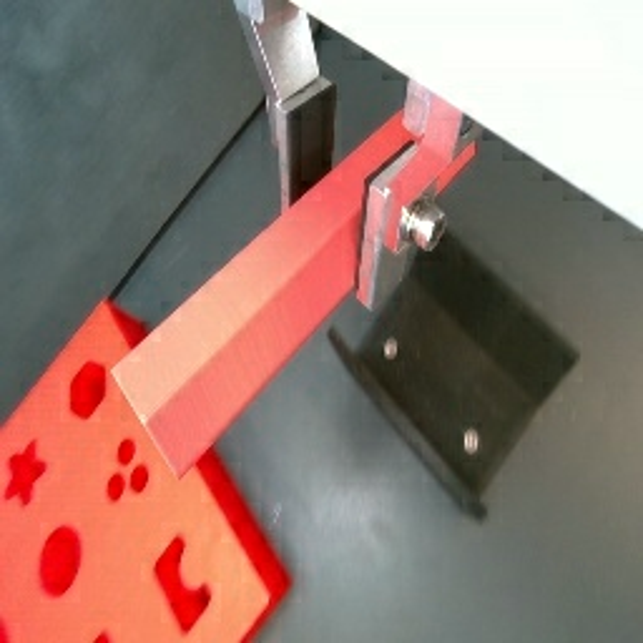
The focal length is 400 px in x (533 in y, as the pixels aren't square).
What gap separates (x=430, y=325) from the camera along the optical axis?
30.4 cm

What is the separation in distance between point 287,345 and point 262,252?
2.4 cm

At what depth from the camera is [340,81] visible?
38.6cm

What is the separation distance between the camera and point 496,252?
1.022 ft

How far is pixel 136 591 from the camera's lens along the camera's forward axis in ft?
0.880

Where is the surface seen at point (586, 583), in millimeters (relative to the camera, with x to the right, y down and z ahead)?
(174, 125, 249)

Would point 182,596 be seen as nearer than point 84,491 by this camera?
Yes

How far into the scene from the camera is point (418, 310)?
0.309 metres

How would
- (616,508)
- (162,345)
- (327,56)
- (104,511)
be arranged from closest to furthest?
(162,345) < (616,508) < (104,511) < (327,56)

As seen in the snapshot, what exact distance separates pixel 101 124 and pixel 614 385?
0.441 m

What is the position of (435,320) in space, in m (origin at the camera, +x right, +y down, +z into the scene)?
(0.094, -0.002, 0.304)

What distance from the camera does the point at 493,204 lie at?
32.1 cm

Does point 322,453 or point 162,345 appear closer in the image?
point 162,345

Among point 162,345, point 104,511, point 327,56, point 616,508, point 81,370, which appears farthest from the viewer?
point 327,56

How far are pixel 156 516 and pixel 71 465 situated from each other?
0.084m

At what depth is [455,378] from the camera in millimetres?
290

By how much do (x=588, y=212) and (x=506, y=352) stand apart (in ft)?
0.370

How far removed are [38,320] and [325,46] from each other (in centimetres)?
34.6

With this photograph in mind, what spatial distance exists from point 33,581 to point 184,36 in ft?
1.179

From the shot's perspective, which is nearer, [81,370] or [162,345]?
[162,345]

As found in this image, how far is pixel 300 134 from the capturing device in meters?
0.136

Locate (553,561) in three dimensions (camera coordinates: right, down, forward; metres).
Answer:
(0.158, 0.117, 0.256)

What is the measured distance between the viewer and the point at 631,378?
0.883ft
